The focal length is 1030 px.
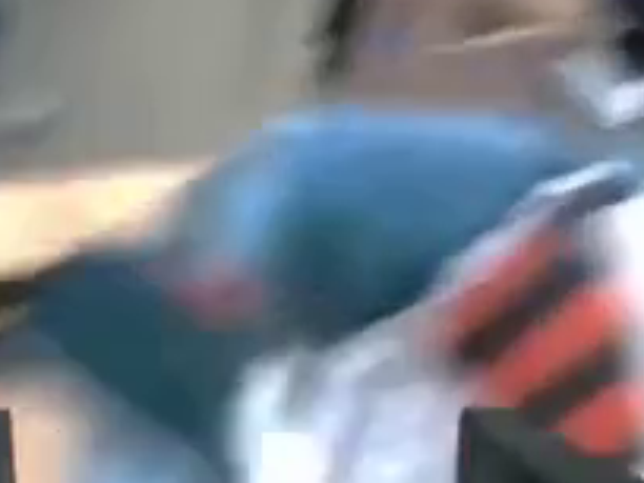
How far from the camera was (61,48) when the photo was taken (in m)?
2.547

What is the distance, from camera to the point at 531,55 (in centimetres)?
248.8

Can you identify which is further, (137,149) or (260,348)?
(137,149)

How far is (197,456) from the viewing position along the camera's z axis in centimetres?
24.6

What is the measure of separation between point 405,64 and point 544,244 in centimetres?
206.8

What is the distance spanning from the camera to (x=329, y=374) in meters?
0.301

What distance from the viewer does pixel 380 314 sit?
1.082ft

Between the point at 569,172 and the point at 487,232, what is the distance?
0.032m

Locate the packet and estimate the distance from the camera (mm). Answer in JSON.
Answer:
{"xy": [538, 342], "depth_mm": 307}

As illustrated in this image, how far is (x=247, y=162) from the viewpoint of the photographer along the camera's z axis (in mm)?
321

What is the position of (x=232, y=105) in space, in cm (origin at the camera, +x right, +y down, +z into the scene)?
(-22.5, -32.8, 248.3)

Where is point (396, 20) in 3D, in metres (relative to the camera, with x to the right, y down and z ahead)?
(0.159, -0.508, 2.431)

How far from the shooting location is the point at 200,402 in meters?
0.256

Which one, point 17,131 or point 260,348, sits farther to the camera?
point 17,131

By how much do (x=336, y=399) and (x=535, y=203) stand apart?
9.8 cm

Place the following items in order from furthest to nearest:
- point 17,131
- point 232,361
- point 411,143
point 17,131, point 411,143, point 232,361

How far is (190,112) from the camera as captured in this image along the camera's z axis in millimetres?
2433

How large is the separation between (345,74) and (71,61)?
680 mm
